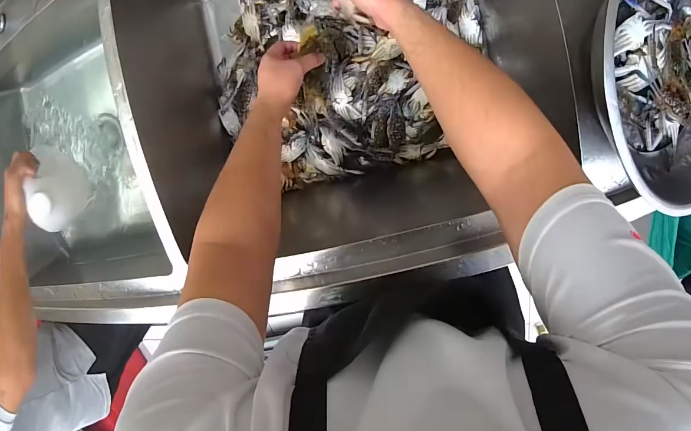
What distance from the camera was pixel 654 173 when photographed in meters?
0.389

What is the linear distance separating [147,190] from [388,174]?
0.476 m

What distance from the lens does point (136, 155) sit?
47.0 cm

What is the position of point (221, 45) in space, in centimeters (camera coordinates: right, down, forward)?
(-28.9, -37.3, 72.2)

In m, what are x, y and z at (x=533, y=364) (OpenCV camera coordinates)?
(0.120, 0.103, 0.202)

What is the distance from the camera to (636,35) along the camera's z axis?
32.3cm

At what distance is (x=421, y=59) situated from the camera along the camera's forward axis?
0.341 metres

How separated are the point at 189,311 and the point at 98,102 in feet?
2.449

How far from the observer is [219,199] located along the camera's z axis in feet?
1.284

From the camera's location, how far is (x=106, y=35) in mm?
398

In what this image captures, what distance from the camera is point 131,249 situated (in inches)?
27.72

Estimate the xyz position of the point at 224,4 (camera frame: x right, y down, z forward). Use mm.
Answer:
(-287, -467, 689)

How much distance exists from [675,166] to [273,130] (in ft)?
1.986

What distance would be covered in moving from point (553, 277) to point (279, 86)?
0.419 metres

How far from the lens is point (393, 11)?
347 mm

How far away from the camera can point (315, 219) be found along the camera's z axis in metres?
0.801
